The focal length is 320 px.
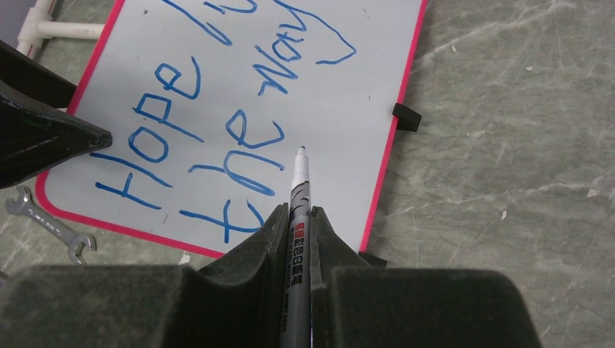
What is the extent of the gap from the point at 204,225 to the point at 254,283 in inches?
8.65

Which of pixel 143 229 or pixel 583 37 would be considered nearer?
pixel 143 229

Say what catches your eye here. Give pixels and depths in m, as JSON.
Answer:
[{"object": "marker", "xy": [299, 210], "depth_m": 0.138}]

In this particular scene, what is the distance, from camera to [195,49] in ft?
0.930

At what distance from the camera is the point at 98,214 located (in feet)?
0.825

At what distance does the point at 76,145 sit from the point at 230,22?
6.59 inches

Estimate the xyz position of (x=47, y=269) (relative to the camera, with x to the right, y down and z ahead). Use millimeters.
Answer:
(-30, 11, 35)

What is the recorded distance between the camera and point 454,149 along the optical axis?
1.068 ft

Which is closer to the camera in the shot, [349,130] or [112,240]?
[349,130]

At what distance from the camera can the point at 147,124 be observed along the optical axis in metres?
0.267

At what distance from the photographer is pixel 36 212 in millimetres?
500

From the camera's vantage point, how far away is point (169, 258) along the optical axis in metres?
0.407

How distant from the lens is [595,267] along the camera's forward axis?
269 millimetres

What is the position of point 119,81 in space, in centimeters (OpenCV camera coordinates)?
(-16.5, -7.8, 26.6)

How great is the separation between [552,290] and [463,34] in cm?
27.2

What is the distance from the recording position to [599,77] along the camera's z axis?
0.298 m

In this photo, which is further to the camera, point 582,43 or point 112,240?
point 112,240

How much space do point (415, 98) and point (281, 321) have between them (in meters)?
0.312
